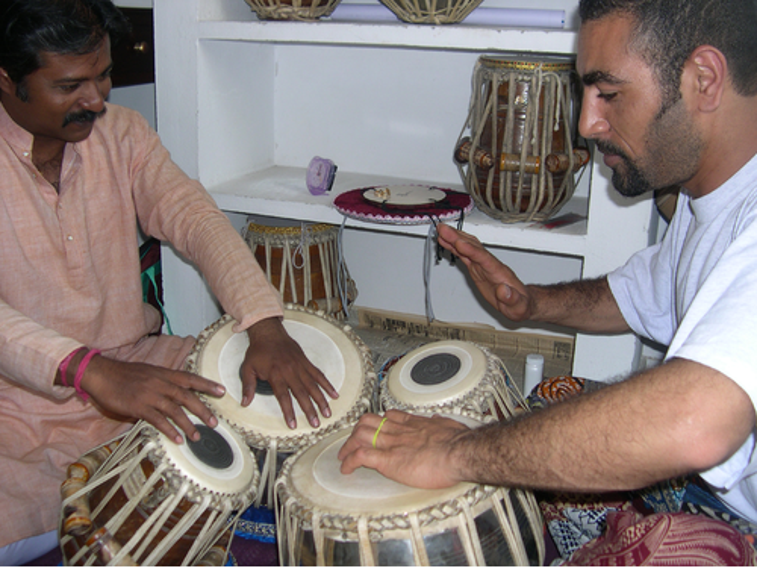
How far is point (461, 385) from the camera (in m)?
1.672
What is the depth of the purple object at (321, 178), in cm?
257.6
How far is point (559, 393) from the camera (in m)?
1.849
